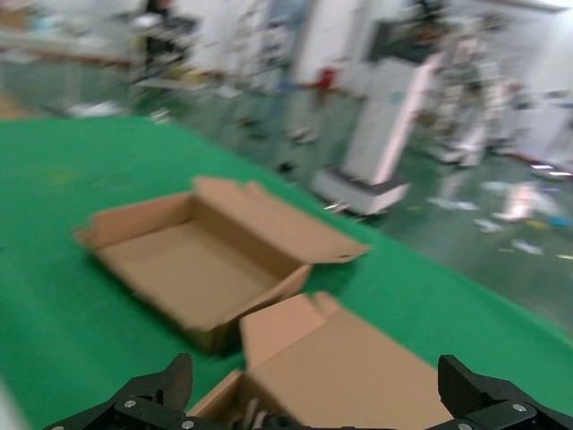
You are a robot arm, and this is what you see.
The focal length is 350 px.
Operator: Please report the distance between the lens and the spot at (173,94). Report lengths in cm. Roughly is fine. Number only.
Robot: 474
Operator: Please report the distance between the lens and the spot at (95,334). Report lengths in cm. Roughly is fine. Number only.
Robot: 37
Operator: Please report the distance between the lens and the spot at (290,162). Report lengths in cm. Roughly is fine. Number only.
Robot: 359
